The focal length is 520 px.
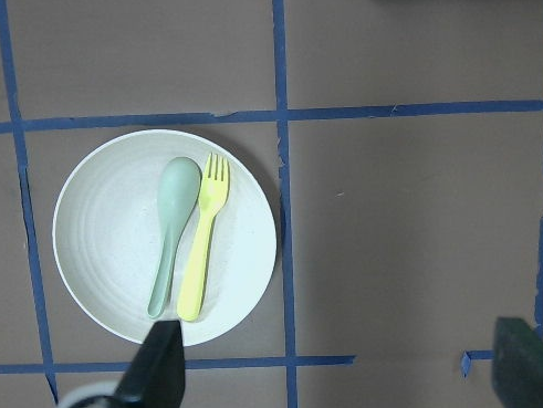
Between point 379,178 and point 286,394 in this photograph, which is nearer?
point 379,178

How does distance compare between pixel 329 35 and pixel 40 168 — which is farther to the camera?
pixel 40 168

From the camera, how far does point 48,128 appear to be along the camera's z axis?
1.566ft

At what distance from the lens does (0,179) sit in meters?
0.489

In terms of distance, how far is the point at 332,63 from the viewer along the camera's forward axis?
0.449 metres

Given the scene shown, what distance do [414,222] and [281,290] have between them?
0.458ft

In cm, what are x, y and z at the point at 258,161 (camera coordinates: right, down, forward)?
(-1.2, -3.8, 47.1)

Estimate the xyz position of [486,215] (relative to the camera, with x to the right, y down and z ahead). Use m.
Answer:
(0.196, 0.010, 0.463)

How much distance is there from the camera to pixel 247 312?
0.477 meters

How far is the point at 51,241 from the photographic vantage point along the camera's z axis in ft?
1.636

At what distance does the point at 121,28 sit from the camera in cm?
45.6

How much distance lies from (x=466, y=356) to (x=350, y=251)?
15.5 cm

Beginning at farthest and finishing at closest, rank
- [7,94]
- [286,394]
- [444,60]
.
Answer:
[286,394] → [7,94] → [444,60]

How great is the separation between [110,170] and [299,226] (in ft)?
0.584

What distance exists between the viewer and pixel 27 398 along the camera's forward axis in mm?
529

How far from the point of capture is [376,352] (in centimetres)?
49.6

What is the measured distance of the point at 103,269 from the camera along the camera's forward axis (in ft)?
1.626

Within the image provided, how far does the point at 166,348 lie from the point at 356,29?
37.7cm

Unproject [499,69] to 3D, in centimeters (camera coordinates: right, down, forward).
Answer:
(19.8, -11.7, 43.9)

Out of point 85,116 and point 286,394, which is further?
point 286,394

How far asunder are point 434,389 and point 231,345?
203mm

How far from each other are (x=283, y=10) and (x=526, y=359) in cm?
38.6

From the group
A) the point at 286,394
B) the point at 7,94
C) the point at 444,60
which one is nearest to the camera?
the point at 444,60
